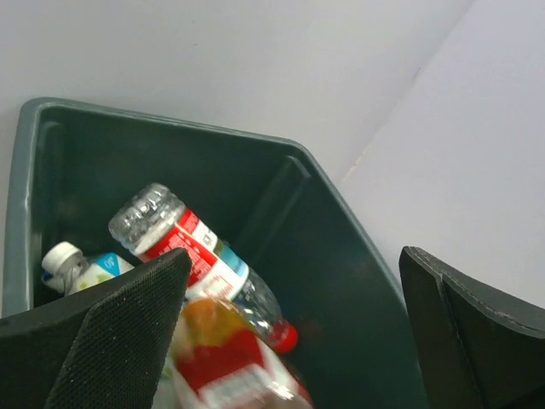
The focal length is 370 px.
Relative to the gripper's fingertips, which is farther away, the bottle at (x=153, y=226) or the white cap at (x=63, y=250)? white cap
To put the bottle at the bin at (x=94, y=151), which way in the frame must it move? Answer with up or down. up
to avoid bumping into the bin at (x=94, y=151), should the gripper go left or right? right
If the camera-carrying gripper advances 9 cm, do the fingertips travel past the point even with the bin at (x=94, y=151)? No
